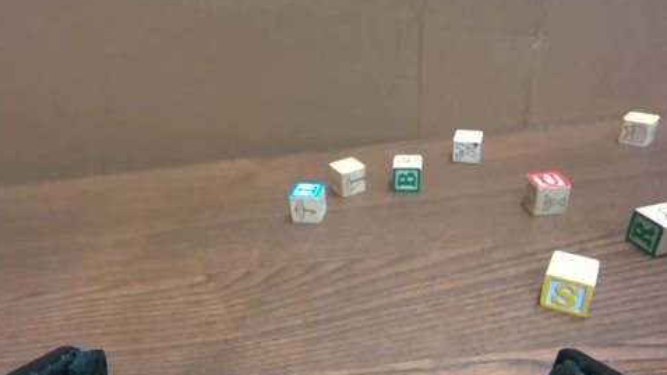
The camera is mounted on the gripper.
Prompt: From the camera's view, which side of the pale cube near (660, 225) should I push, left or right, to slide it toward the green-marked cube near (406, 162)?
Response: Right.

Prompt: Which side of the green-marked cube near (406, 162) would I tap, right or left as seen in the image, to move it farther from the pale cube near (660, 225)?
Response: Right.

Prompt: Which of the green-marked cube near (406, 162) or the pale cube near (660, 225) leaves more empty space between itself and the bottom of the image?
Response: The green-marked cube.

